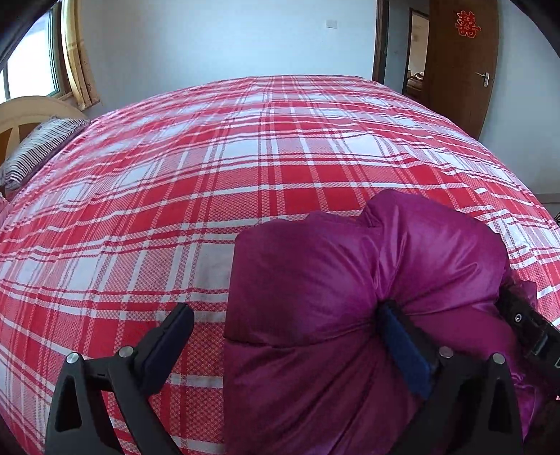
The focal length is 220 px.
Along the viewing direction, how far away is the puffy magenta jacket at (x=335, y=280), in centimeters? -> about 9.8 cm
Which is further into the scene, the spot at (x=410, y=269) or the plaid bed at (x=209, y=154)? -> the plaid bed at (x=209, y=154)
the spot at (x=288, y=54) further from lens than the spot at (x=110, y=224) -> yes
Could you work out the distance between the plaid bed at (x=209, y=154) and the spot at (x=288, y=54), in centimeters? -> about 178.1 cm
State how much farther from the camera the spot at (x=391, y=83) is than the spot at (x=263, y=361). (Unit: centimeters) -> about 258.9 cm
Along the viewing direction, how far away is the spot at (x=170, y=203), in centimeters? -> about 19.3 cm
